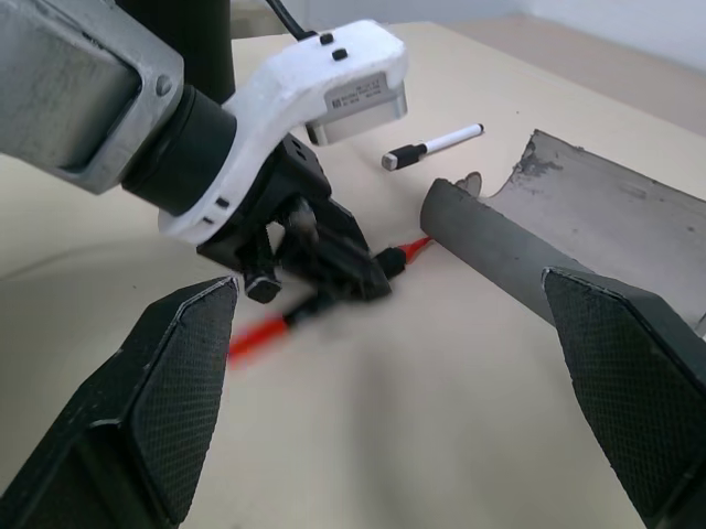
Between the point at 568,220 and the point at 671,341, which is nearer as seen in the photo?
the point at 671,341

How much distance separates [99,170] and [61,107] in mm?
24

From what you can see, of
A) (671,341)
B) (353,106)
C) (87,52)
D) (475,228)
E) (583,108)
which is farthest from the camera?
(583,108)

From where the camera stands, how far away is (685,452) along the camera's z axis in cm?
6.0

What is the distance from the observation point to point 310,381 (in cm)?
19.5

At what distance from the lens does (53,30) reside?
107 mm

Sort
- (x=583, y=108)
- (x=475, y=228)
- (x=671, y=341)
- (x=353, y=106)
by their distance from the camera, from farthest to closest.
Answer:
(x=583, y=108), (x=475, y=228), (x=353, y=106), (x=671, y=341)

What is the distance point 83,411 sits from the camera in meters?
0.058

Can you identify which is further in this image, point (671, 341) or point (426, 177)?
point (426, 177)

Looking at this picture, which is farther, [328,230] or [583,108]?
[583,108]

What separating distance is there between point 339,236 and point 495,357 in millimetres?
95

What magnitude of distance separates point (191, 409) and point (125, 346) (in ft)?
0.051

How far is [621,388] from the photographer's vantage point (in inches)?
2.90

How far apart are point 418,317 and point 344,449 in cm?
7.9

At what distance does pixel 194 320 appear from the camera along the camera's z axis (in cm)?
7.7

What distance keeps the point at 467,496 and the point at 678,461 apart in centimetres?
11.2

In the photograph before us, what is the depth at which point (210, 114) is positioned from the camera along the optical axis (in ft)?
0.513

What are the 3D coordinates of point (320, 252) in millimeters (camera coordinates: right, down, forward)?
(-12, -5, 196)

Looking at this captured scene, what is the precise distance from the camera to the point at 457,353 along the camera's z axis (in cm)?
20.8

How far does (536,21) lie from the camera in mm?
717

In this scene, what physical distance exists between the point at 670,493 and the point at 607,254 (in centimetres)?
23.1

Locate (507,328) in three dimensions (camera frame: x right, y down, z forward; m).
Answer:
(0.082, 0.033, 0.220)

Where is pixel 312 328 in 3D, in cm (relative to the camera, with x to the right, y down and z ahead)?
(-1.7, 3.2, 21.6)
